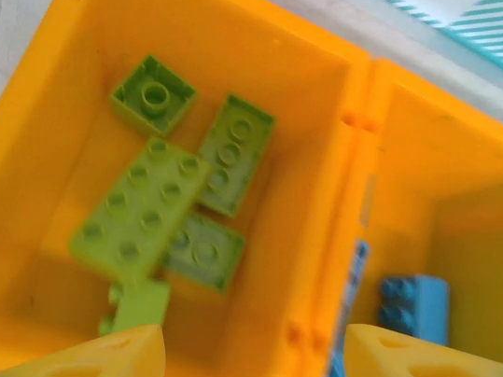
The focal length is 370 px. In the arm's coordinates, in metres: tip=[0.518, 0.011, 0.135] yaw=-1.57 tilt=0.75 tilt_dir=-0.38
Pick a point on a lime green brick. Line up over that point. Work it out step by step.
Lime green brick: at (122, 241)
Spot straight below the gripper: (186, 317)
Error right in the image ≈ -0.034 m
Error up in the image ≈ 0.034 m
Image right, in the arm's axes = (cos(yaw), sin(yaw)) = (cos(-1.57), sin(-1.57)) = (0.001, -1.000)
Image up, in the arm's axes = (-sin(yaw), cos(yaw)) = (1.000, 0.001)
Move = error right × image right + error up × image up = -0.034 × (0.001, -1.000) + 0.034 × (1.000, 0.001) = (0.034, 0.034) m
Goal = tip + move = (0.518, 0.011) + (0.034, 0.034) = (0.552, 0.045) m
Length of the move = √(0.034² + 0.034²) = 0.048 m
Already lined up (within 0.02 m)? 0.048 ≥ 0.02, so no
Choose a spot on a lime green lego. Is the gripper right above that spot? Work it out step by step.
Lime green lego: at (154, 97)
Spot straight below the gripper: (186, 317)
Error right in the image ≈ -0.024 m
Error up in the image ≈ 0.109 m
Image right, in the arm's axes = (cos(yaw), sin(yaw)) = (cos(-1.57), sin(-1.57)) = (0.001, -1.000)
Image up, in the arm's axes = (-sin(yaw), cos(yaw)) = (1.000, 0.001)
Move = error right × image right + error up × image up = -0.024 × (0.001, -1.000) + 0.109 × (1.000, 0.001) = (0.109, 0.024) m
Goal = tip + move = (0.518, 0.011) + (0.109, 0.024) = (0.627, 0.035) m
Length of the move = √(0.109² + 0.024²) = 0.112 m
Lined up (within 0.02 m)? 0.112 ≥ 0.02, so no
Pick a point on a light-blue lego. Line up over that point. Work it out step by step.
Light-blue lego: at (415, 306)
Spot straight below the gripper: (186, 317)
Error right in the image ≈ 0.119 m
Error up in the image ≈ 0.005 m
Image right, in the arm's axes = (cos(yaw), sin(yaw)) = (cos(-1.57), sin(-1.57)) = (0.001, -1.000)
Image up, in the arm's axes = (-sin(yaw), cos(yaw)) = (1.000, 0.001)
Move = error right × image right + error up × image up = 0.119 × (0.001, -1.000) + 0.005 × (1.000, 0.001) = (0.005, -0.119) m
Goal = tip + move = (0.518, 0.011) + (0.005, -0.119) = (0.523, -0.108) m
Length of the move = √(0.005² + (-0.119)²) = 0.119 m
Already lined up (within 0.02 m)? 0.119 ≥ 0.02, so no
